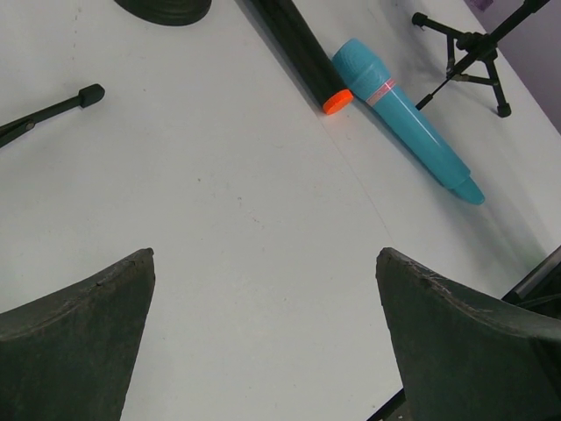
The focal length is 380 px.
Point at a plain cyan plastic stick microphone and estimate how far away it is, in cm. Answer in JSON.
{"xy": [363, 70], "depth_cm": 40.5}
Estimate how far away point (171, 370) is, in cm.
25.8
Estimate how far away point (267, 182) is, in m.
0.347
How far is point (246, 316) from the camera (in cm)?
29.3
